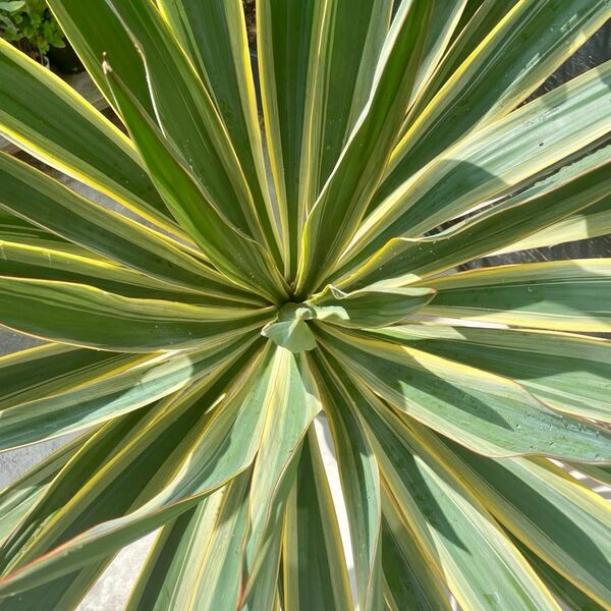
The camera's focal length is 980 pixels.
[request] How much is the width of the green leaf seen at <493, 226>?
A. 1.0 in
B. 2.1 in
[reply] B. 2.1 in
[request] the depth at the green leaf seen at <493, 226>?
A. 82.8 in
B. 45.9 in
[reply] B. 45.9 in
